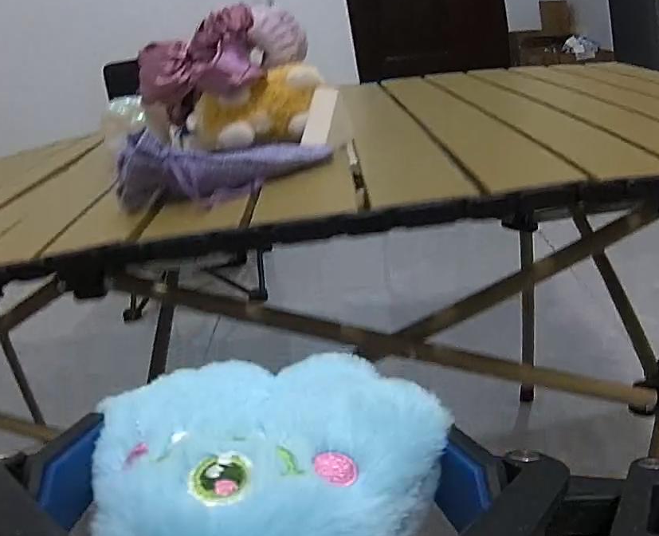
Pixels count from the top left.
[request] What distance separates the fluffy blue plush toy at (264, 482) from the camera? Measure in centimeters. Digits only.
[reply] 9.2
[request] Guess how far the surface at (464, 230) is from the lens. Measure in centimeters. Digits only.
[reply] 155.6
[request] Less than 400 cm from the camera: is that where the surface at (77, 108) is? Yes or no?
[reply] yes
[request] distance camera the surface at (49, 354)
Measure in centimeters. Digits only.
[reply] 123.4
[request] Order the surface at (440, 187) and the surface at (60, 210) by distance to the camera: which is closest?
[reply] surface at (440, 187)
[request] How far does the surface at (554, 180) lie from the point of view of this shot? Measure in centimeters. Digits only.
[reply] 27.7
